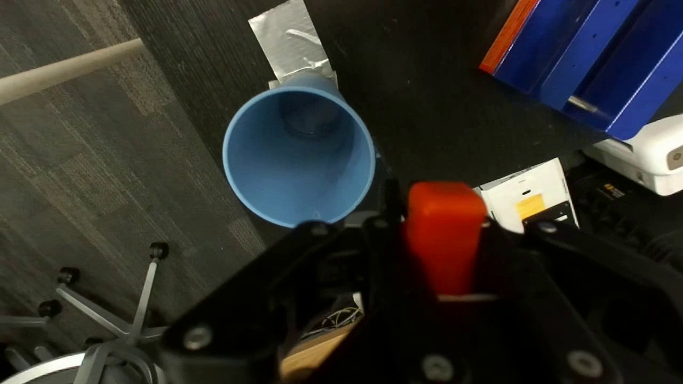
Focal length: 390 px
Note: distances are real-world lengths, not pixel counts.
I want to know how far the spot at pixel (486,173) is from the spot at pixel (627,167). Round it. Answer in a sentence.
From the spot at pixel (486,173) to the spot at pixel (627,167) it is 1.00m.
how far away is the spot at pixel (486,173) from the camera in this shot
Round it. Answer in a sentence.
The distance from the camera to the spot at pixel (486,173) is 0.36m.
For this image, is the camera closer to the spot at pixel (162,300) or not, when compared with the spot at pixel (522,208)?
no
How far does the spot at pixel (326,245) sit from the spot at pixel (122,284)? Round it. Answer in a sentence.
Measured point to point, the spot at pixel (122,284) and the spot at pixel (326,245) are 1.65m apart.
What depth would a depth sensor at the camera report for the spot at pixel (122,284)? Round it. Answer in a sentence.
Measured from the camera, the spot at pixel (122,284) is 1.49m away.
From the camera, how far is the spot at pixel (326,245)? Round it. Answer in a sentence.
The z-distance from the camera to the spot at pixel (326,245) is 0.12m.
